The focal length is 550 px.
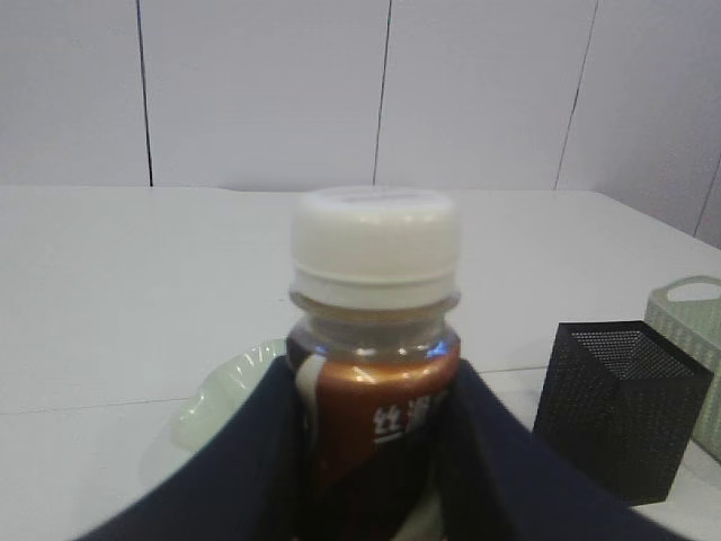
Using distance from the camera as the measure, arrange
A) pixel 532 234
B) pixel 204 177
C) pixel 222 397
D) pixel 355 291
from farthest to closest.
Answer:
pixel 204 177, pixel 532 234, pixel 222 397, pixel 355 291

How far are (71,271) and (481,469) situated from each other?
671 millimetres

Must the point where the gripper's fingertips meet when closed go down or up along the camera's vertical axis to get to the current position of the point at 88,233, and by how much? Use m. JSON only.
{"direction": "up", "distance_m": 0.057}

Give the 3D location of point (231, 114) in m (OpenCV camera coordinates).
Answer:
(-0.220, -0.234, 0.941)

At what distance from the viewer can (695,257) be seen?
0.86 meters

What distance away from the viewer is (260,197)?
0.96m

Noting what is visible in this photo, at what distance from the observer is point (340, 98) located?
975 mm

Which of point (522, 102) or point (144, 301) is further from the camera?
point (522, 102)

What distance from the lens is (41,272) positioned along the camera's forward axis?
0.64 m

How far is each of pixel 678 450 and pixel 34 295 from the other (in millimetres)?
605

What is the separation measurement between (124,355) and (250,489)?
481 millimetres

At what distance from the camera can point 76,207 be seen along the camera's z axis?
836mm

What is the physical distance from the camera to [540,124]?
1.09 m

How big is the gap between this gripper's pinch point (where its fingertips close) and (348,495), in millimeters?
31

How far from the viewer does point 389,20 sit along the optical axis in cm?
94.0

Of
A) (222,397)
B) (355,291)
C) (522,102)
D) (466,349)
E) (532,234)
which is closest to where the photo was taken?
(355,291)

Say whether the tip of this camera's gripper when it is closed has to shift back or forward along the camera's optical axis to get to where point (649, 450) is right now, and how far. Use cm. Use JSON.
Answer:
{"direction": "forward", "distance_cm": 25.3}

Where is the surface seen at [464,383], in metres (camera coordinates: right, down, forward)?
(0.019, 0.024, 0.103)

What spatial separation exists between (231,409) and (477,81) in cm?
81.7

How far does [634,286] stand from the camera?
2.434ft

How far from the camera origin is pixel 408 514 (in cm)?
9.5

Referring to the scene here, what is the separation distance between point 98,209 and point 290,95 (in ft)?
1.18

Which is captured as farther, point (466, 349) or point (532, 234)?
point (532, 234)

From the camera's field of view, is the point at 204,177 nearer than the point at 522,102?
Yes

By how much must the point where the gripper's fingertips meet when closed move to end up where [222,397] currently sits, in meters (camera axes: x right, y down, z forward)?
(-0.101, 0.071, 0.275)

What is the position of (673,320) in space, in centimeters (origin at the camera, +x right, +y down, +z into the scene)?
(25.6, 5.6, 46.0)

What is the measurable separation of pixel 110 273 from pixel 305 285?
0.63 metres
